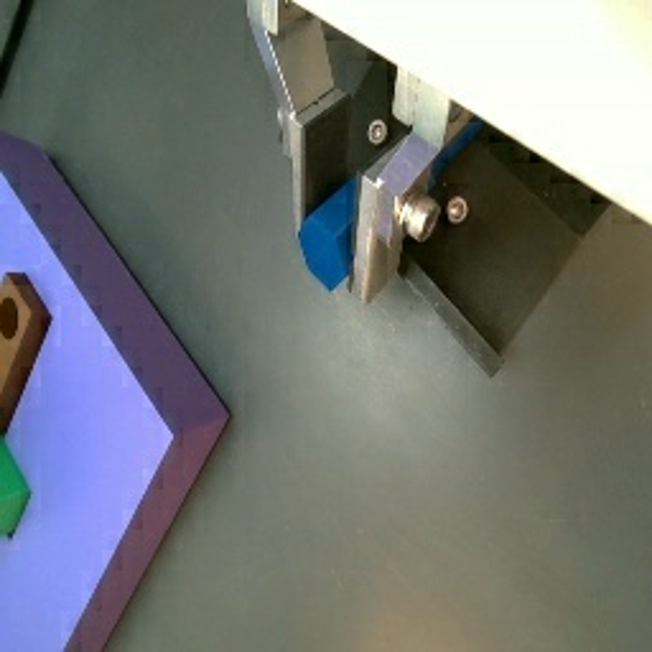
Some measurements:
What distance is pixel (184, 294) from the camera at, in millimeters? ~263 millimetres
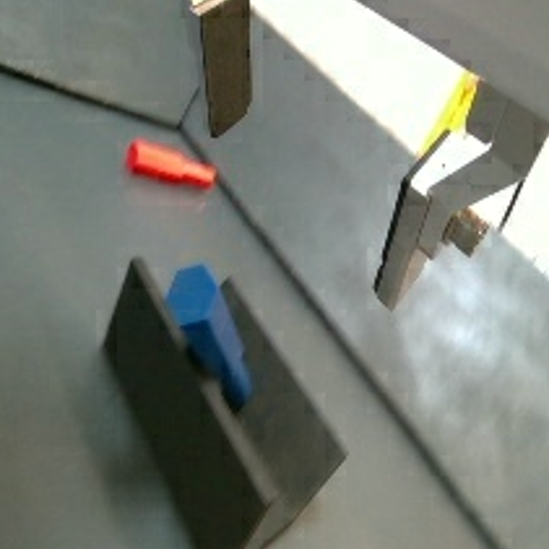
What distance is pixel (92, 113) from the camera at, in millimeters? ~437 millimetres
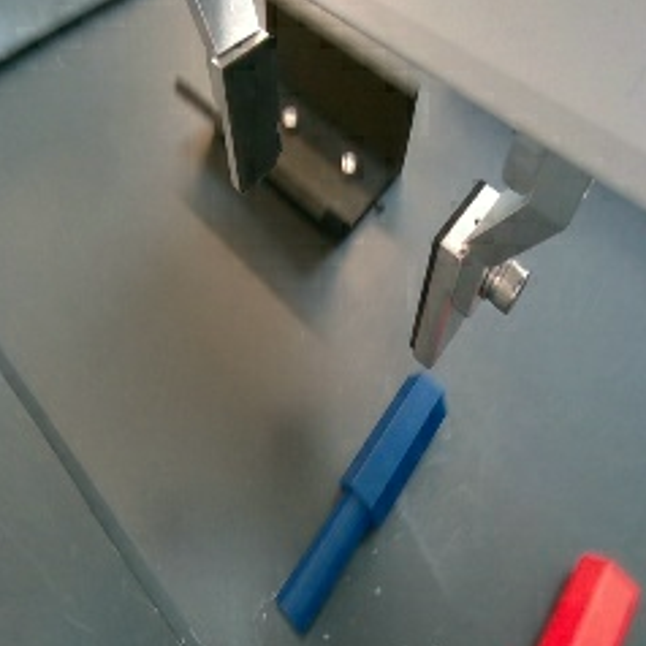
What distance is pixel (289, 511) from the camera at, in millimeters? ~191 millimetres
